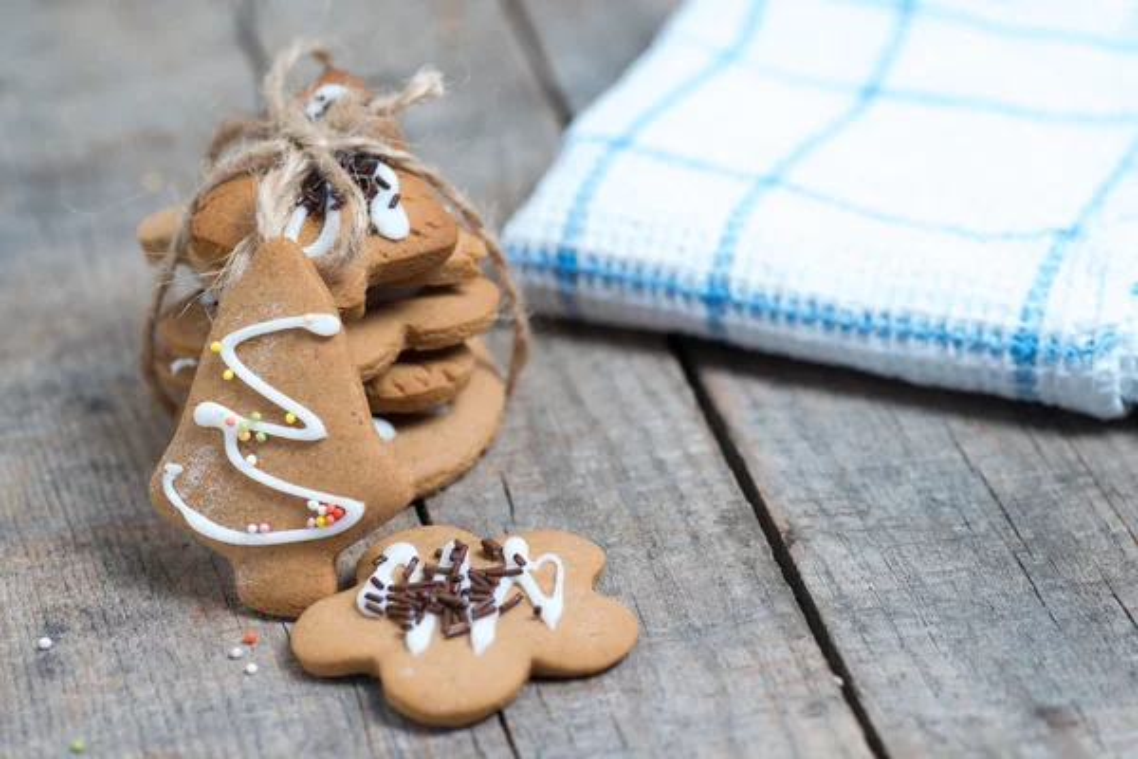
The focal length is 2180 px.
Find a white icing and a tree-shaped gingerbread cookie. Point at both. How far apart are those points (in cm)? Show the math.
White icing: pixel (279, 431), depth ~ 43.7 cm
Tree-shaped gingerbread cookie: pixel (279, 441), depth ~ 43.9 cm
Gap in the image plane ~ 0.2 cm
Depth gap = 43.9 - 43.7 = 0.2 cm
Distance = sqrt(gap in the image plane**2 + depth gap**2) = sqrt(0.2**2 + 0.2**2) = 0.3 cm
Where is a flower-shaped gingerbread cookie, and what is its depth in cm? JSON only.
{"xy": [467, 621], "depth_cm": 42.8}
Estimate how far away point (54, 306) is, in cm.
56.8
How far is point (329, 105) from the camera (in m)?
0.477
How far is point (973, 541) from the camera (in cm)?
46.6
